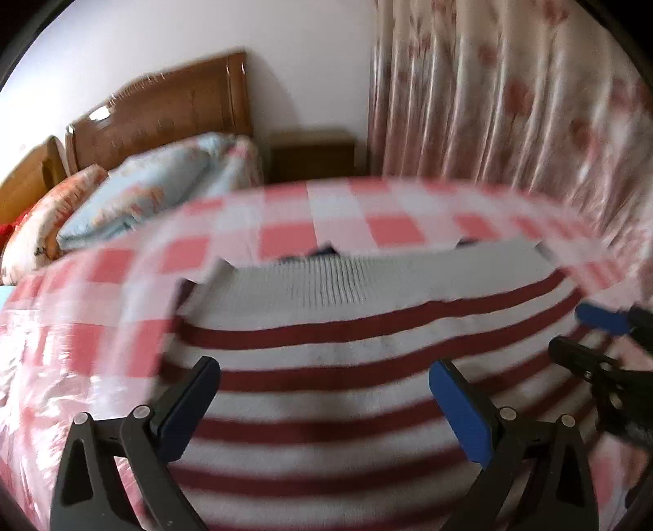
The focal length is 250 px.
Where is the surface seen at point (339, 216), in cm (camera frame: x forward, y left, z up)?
(27.5, -1.7, 7.6)

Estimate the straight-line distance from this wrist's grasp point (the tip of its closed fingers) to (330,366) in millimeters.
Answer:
18

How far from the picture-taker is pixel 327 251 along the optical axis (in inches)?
8.60

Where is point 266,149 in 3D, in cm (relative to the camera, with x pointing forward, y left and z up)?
(122.2, 32.2, 74.7)

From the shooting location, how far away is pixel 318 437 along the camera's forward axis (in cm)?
11.4

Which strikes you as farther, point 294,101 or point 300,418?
point 294,101

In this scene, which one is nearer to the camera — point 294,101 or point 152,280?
point 152,280

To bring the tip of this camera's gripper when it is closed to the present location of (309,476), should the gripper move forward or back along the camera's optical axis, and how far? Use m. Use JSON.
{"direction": "back", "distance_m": 0.031}

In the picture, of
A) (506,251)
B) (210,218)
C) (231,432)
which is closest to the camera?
(231,432)

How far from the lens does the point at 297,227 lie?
0.859 ft

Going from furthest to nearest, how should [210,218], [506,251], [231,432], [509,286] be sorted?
[210,218], [506,251], [509,286], [231,432]

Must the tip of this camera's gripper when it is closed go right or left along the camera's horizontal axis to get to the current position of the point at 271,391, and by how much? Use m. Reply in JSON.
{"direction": "left", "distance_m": 0.030}

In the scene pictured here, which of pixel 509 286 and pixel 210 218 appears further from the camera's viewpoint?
pixel 210 218

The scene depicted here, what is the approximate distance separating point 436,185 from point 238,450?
396mm

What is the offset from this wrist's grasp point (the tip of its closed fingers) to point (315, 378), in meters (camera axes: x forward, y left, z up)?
(0.007, 0.005, -0.019)

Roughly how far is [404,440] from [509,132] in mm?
748

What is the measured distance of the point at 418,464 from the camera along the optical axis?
3.89 inches

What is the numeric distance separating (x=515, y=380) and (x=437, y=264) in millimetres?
114

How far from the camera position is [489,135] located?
502 millimetres

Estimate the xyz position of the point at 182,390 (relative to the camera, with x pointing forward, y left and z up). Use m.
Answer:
(0.078, 0.054, -0.040)

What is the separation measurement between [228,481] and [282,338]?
96mm

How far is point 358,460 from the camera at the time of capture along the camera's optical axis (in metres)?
0.104

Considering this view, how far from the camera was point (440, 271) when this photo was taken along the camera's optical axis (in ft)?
0.628

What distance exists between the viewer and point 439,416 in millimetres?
114

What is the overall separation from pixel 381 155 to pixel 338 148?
24.4 centimetres

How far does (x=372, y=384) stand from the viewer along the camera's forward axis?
0.438 ft

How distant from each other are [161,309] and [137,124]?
1.662m
